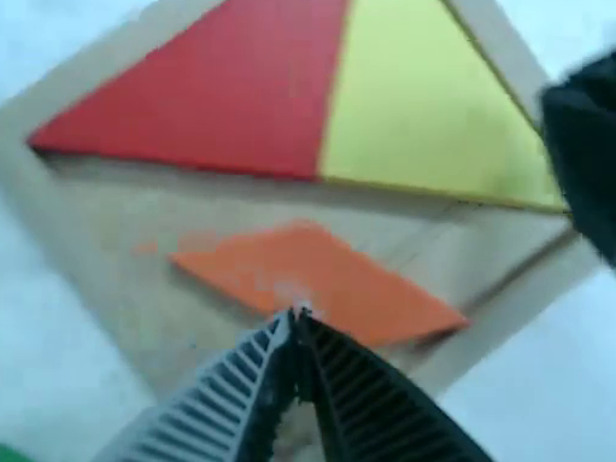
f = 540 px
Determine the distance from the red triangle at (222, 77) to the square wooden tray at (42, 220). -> 5.6 cm
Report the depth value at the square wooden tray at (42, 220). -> 13.6 cm
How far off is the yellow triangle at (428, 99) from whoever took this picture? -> 13.3 cm
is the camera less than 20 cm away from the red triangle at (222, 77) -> Yes
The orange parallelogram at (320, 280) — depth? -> 13.8 cm
